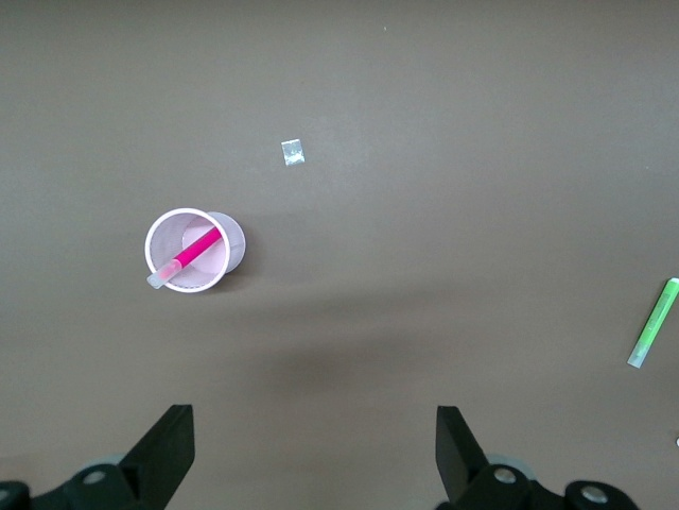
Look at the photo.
Find the real distance, not the image one, between pixel 282,407 and pixel 215,342. Round it. Tell me briefly.
Answer:
Straight-line distance, pixel 282,407 to pixel 215,342: 5 in.
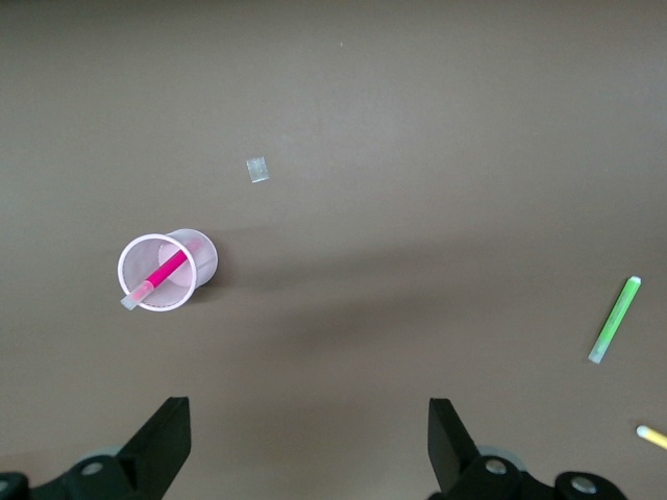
Find the real distance, not the image one, between pixel 168,92 and pixel 389,32. Round it. Tell me briefly.
Answer:
Straight-line distance, pixel 168,92 to pixel 389,32: 11 in.
